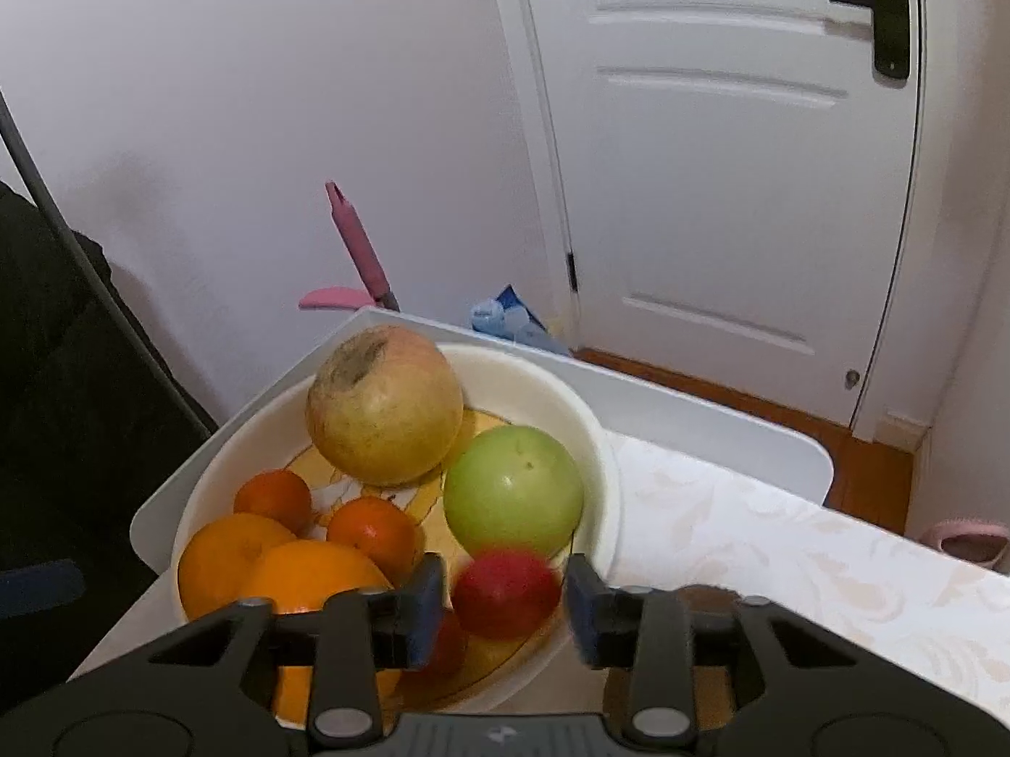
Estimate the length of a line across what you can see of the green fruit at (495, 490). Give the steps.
Real span ≈ 5.2 cm
Endpoints: (444, 488), (583, 494)
Span in the image = √((583 − 444)² + (494 − 488)²) = 139 px
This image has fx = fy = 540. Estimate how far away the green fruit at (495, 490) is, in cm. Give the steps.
Distance from the camera = focal length × real span / span in the image = 540 × 5.2 / 139 = 20.2 cm
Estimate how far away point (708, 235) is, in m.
1.04
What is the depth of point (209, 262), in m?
0.65
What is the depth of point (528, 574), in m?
0.16
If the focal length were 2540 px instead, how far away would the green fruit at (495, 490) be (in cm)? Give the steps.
Distance from the camera = focal length × real span / span in the image = 2540 × 5.2 / 139 = 95.0 cm
